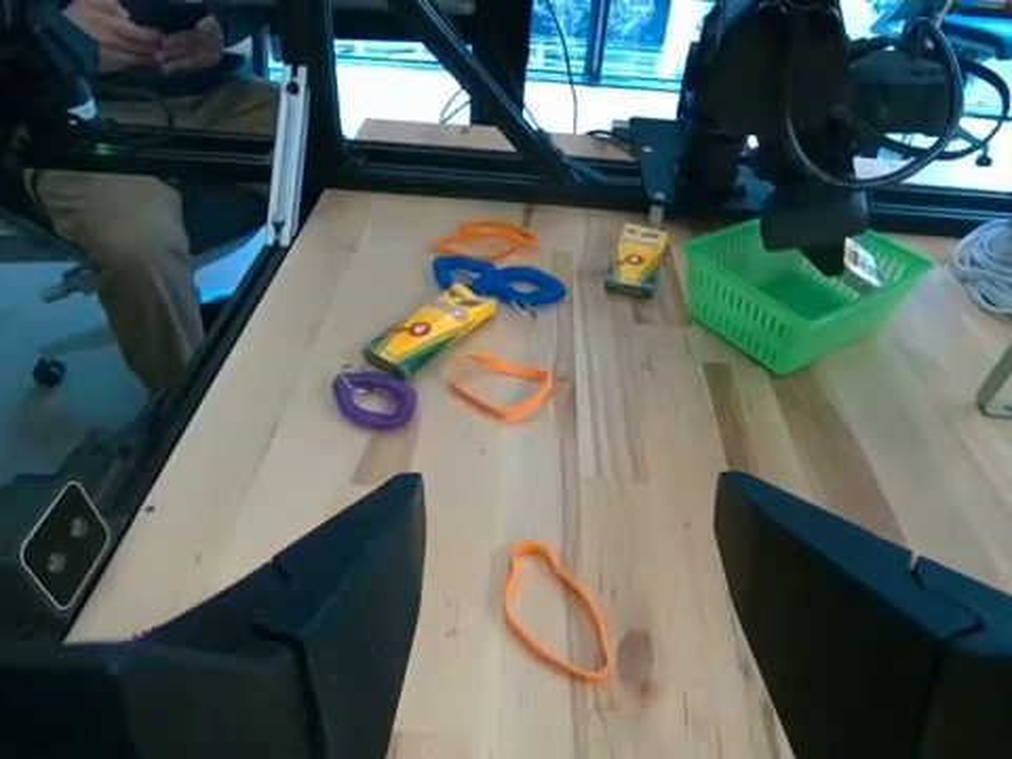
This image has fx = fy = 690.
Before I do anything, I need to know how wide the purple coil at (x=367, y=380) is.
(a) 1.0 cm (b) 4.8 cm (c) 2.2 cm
b
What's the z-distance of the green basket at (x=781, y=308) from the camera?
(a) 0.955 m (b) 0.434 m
b
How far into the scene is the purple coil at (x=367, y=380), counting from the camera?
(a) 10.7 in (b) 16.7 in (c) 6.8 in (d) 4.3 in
b
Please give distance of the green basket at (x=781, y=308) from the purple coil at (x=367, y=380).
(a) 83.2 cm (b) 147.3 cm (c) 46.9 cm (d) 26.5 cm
d
